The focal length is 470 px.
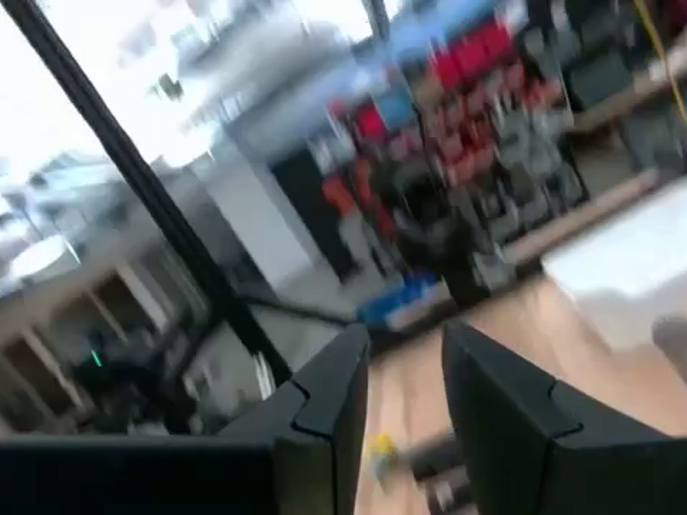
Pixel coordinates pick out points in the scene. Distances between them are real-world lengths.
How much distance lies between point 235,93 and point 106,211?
1723 mm

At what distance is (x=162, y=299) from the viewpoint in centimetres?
467.0

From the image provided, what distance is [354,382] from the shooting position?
75 mm

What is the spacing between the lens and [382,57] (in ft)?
12.26

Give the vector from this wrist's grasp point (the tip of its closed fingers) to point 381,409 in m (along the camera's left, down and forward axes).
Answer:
(-0.039, 0.193, 0.533)

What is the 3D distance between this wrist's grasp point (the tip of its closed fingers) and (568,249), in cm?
51.2

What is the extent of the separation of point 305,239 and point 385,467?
403.8 centimetres

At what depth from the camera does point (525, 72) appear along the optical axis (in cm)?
217.8

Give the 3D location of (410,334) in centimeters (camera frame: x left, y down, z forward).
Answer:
(-11.2, 12.9, 77.4)

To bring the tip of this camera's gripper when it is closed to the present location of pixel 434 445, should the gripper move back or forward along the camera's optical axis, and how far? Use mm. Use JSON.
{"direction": "forward", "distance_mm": 303}

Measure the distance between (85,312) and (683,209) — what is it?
202.50 inches

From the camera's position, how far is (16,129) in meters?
3.97

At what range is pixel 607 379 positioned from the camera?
435mm

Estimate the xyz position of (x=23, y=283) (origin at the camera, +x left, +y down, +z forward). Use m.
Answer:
(3.106, 0.258, 4.561)

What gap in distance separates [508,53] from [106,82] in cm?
340.0

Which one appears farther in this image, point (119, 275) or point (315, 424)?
point (119, 275)

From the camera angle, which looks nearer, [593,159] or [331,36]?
[593,159]

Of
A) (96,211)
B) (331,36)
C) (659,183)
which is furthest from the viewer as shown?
(96,211)

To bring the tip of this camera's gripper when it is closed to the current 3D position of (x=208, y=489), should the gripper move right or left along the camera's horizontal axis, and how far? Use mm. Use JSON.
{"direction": "left", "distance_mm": 24}

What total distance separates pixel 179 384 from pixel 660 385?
0.80 m

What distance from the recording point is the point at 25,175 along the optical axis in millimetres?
4297

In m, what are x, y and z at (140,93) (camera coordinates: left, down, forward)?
(1.810, -1.467, 4.193)

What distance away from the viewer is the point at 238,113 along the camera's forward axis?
162.87 inches

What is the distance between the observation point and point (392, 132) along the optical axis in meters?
2.38

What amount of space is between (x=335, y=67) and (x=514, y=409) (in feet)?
13.46

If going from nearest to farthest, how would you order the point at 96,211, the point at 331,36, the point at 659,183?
the point at 659,183
the point at 331,36
the point at 96,211

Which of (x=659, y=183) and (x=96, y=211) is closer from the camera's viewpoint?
(x=659, y=183)
